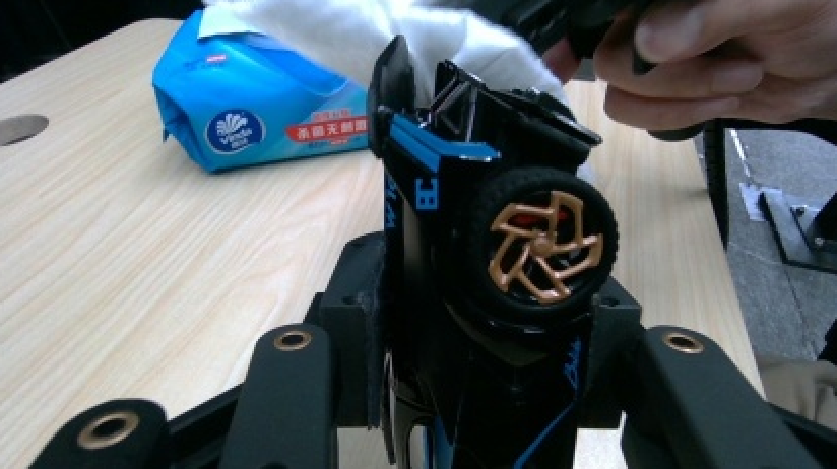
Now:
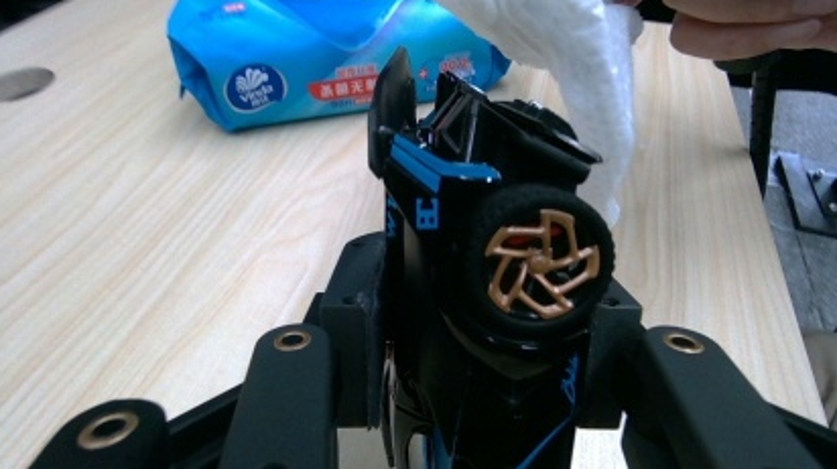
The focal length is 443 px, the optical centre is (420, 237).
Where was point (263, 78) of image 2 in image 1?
[242, 122]
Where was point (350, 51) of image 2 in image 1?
[325, 97]
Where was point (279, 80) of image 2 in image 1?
[257, 123]
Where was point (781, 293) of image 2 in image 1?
[735, 320]
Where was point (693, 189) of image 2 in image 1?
[653, 222]
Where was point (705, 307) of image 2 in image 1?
hidden
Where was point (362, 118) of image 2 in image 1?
[339, 159]
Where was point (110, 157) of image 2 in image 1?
[95, 197]
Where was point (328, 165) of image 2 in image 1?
[303, 203]
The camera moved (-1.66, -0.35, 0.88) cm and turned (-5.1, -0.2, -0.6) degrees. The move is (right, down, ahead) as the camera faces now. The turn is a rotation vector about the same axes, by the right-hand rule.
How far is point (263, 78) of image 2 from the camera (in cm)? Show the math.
Same point in image 1: (242, 122)
Lens distortion: small
With the camera's turn undone = (242, 122) rotated by (5.1, 0.2, 0.6) degrees = (240, 77)
Shift in x = 240 - 263 = -23 px
Pixels from centre = 240 - 420 = -180 px
Depth = (focal length · move right - pixels from centre · move ahead) / shift = (443 · (-1.66) - (-180) · 0.88) / (-23) = (-735.38 - (-158.4)) / (-23) = -576.98 / (-23) = 25.1 cm
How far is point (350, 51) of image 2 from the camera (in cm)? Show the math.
Same point in image 1: (325, 97)
Lens distortion: small
With the camera's turn undone = (325, 97) rotated by (5.1, 0.2, 0.6) degrees = (325, 51)
Shift in x = 325 - 350 = -25 px
Pixels from centre = 325 - 420 = -95 px
Depth = (focal length · move right - pixels from centre · move ahead) / shift = (443 · (-1.66) - (-95) · 0.88) / (-25) = (-735.38 - (-83.6)) / (-25) = -651.78 / (-25) = 26.1 cm
